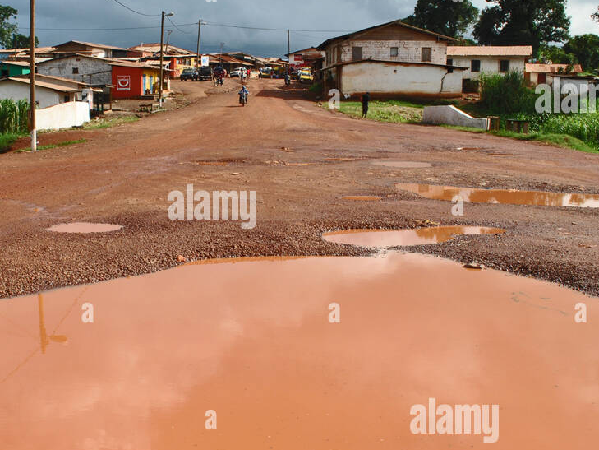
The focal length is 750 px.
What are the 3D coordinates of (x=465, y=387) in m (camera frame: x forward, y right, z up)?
(4.43, 0.94, -0.93)

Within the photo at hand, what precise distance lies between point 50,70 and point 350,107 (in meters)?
26.7

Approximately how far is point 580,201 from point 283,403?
8.22 metres

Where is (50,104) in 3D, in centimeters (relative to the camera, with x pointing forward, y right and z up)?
(3541, -1204, 587)

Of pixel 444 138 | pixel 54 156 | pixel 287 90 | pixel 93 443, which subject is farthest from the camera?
pixel 287 90

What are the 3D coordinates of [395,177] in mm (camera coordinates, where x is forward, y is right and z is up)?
(13173, 1626, 813)

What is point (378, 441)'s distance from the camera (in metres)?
3.75

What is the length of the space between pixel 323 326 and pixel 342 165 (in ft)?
31.6

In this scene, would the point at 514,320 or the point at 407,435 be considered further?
the point at 514,320

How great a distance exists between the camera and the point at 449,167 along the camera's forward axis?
14.9m

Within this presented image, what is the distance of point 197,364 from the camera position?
4.57 m

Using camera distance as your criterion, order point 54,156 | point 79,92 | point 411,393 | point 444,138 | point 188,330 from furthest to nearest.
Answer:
point 79,92 > point 444,138 > point 54,156 > point 188,330 > point 411,393

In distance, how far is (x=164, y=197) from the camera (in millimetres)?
10335

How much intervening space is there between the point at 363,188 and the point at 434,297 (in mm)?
5590

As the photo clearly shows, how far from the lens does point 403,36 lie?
56.0m

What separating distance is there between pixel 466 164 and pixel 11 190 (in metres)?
9.03

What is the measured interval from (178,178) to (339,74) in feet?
128

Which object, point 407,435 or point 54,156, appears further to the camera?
point 54,156

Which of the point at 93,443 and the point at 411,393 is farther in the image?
the point at 411,393

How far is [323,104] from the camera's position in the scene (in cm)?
4473

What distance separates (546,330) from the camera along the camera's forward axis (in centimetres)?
546

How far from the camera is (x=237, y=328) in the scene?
17.2ft

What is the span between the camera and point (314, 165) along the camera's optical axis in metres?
14.7
